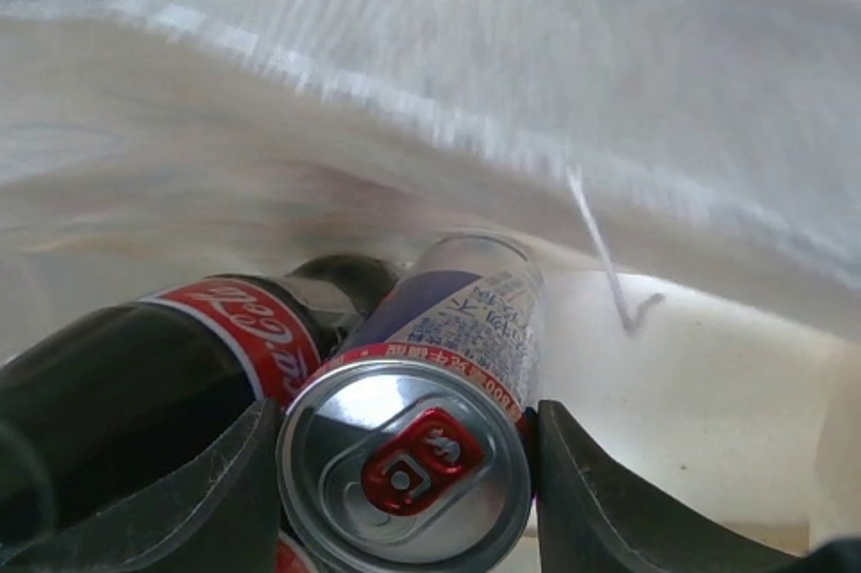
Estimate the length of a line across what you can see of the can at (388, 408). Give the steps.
Real size ≈ 4.3 cm
Edges: (292, 403), (522, 417)
Size in pixels = √((522 − 292)² + (417 − 403)²) = 230 px
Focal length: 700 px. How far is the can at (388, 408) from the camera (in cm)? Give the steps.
Depth = focal length × real size ÷ size in pixels = 700 × 4.3 ÷ 230 = 13.1 cm
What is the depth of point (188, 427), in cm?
14.5
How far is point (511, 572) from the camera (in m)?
0.296
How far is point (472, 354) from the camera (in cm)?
13.7
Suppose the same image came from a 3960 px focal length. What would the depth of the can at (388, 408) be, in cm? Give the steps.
Depth = focal length × real size ÷ size in pixels = 3960 × 4.3 ÷ 230 = 74.0 cm
